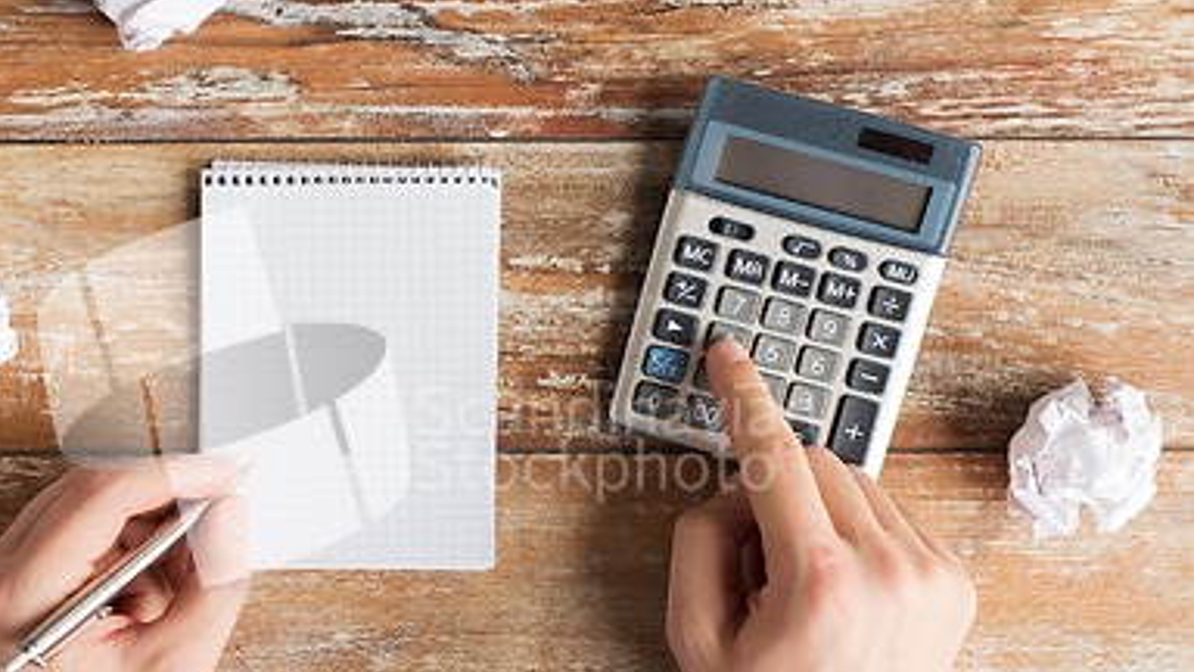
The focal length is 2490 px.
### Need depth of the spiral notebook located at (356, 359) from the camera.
42.1 inches.

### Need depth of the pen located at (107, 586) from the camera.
39.2 inches.

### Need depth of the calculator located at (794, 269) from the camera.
41.0 inches.

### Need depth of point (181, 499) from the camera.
40.8 inches.

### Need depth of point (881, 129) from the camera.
41.0 inches.

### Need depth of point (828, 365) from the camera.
41.0 inches.

